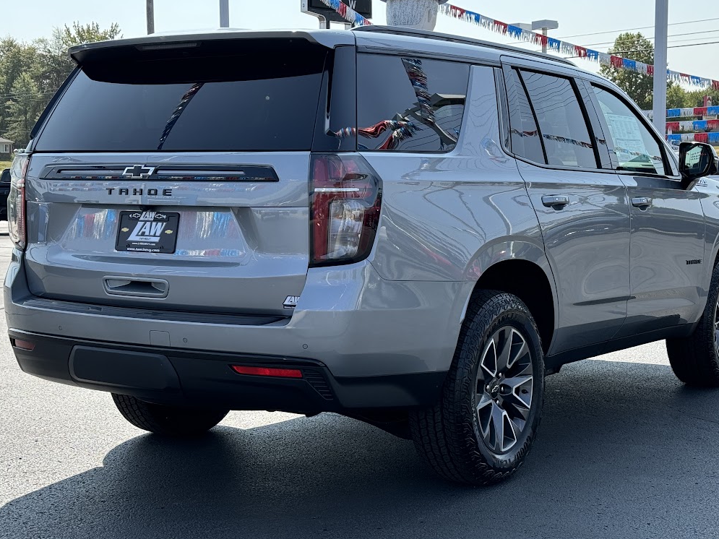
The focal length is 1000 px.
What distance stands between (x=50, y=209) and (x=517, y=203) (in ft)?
6.50

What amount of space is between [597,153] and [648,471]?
1642 mm

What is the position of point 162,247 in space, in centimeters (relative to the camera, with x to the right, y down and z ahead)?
(-75, -8, 382)

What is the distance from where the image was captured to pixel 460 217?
13.1 feet

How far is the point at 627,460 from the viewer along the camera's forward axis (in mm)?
4802

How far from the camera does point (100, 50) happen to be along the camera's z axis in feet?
13.7

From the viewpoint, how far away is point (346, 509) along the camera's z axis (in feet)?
13.5

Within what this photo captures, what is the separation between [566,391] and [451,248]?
2829mm

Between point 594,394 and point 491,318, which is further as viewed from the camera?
point 594,394

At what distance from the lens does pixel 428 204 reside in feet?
12.7

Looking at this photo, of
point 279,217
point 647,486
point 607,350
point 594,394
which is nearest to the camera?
point 279,217

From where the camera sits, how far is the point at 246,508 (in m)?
4.12

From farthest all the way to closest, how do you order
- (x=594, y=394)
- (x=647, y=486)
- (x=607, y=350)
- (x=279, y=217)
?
(x=594, y=394)
(x=607, y=350)
(x=647, y=486)
(x=279, y=217)

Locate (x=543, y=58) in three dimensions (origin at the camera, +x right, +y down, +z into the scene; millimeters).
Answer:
(935, -1077, 5061)

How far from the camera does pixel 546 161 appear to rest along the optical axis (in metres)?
4.74

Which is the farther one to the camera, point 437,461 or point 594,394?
point 594,394

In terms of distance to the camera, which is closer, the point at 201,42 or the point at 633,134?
the point at 201,42

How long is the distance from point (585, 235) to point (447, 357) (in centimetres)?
129

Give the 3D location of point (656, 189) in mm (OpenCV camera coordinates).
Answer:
(1655, -445, 5542)

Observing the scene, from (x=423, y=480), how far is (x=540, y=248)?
1.17 meters

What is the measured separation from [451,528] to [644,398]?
276 cm

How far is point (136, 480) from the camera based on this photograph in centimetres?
450

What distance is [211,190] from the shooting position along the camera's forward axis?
12.2 feet
